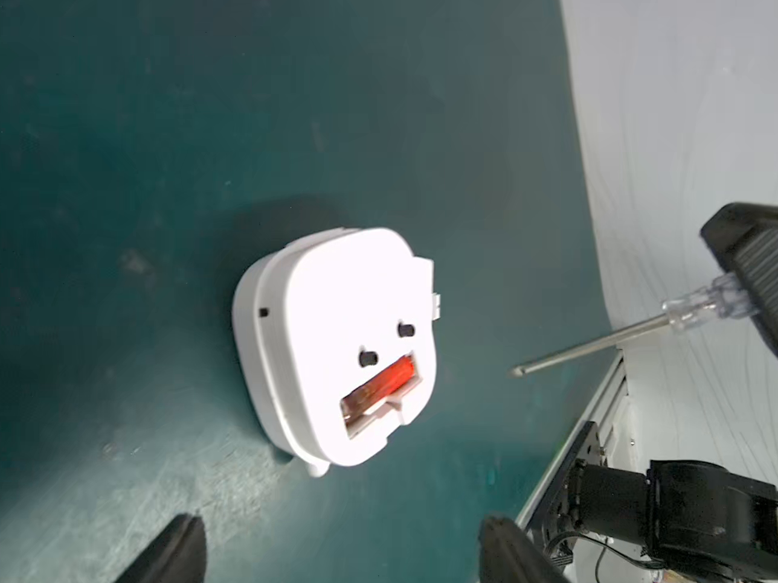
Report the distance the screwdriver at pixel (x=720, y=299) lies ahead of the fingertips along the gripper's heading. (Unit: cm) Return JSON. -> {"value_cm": 7.8}
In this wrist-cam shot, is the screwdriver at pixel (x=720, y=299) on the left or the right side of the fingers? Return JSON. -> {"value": "right"}
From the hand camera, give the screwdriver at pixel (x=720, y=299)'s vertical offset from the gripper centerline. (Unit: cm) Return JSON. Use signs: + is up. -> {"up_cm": 2.2}
